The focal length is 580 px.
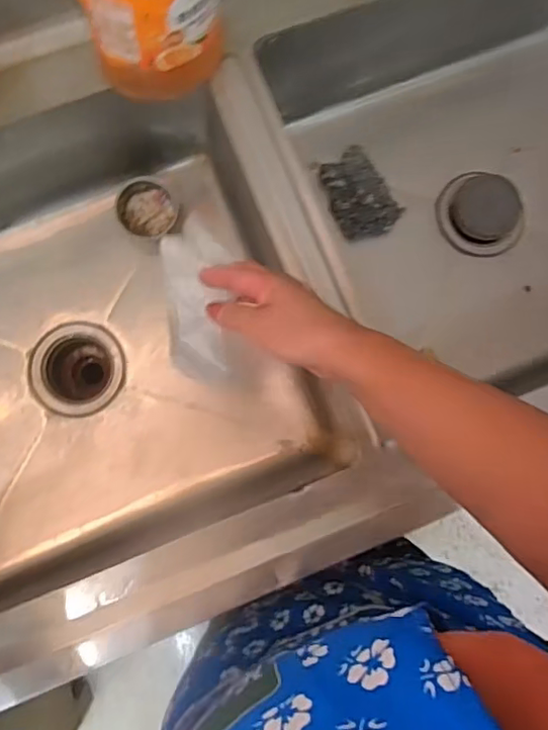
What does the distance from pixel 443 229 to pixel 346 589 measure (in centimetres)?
45.6

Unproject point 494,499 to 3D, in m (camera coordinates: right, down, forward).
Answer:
(0.129, 0.078, 0.349)

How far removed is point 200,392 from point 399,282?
0.954ft

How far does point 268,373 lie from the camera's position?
71.5 centimetres

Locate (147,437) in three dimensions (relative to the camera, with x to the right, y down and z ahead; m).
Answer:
(-0.153, 0.085, 0.698)

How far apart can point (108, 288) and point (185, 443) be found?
0.738 feet

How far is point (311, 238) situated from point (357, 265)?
0.243 meters

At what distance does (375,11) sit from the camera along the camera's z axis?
0.685 meters

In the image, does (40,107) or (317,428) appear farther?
(317,428)

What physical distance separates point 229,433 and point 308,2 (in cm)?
47.6

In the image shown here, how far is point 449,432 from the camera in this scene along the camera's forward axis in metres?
0.365

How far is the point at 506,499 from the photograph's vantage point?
0.342m

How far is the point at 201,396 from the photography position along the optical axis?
28.05 inches

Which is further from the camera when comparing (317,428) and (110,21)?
(317,428)

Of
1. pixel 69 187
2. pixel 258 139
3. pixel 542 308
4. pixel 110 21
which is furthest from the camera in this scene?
pixel 542 308

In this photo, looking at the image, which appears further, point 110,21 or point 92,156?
point 92,156

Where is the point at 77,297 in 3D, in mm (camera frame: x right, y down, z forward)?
(-255, -88, 737)

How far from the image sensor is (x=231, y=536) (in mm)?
510

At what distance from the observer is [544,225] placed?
0.808 m

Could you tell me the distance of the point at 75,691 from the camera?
1.118 metres

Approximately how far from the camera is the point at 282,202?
530 millimetres

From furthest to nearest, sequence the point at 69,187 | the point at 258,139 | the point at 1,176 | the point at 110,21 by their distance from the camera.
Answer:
the point at 69,187
the point at 1,176
the point at 258,139
the point at 110,21

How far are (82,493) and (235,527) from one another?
25.8cm
